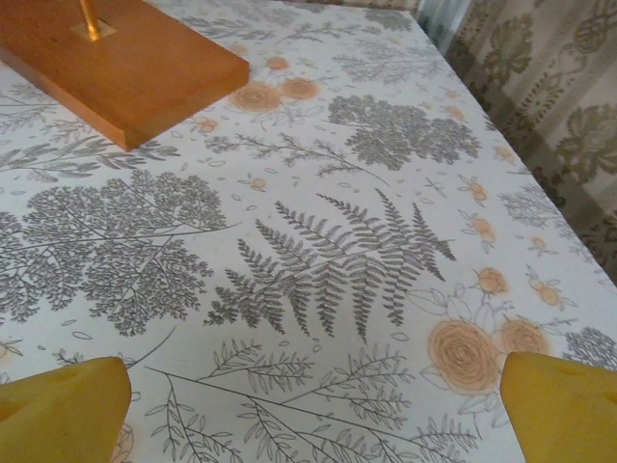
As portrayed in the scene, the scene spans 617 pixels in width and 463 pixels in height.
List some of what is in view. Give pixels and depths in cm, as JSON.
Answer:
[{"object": "flat orange-brown board", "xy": [125, 58], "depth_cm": 27.4}]

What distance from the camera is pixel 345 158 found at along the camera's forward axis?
279mm

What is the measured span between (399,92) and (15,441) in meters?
0.352

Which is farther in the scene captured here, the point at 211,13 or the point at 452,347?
the point at 211,13

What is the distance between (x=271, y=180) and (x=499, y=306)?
164 mm

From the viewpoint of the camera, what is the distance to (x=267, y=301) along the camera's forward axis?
202 mm

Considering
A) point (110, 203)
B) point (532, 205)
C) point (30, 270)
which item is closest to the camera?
point (30, 270)

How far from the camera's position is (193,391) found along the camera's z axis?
0.169 m

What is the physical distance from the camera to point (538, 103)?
362 mm

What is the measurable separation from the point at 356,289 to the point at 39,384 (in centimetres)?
16.2

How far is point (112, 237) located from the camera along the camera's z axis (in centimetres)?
20.7

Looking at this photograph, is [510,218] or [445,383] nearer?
[445,383]

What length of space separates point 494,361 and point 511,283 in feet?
0.190

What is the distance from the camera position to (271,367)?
182 mm

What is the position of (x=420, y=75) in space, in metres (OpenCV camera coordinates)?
(0.108, -0.154, 0.370)

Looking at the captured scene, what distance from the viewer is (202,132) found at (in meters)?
0.267

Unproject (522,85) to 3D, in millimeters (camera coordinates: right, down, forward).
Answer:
(214, -148, 378)

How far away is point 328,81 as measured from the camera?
0.334 metres
